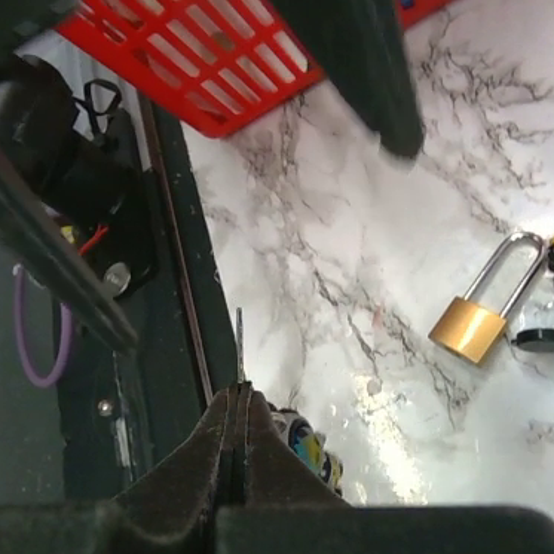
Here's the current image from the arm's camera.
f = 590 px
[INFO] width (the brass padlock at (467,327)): 25 millimetres
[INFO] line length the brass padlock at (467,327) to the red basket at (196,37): 239 millimetres
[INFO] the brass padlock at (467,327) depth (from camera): 285 millimetres
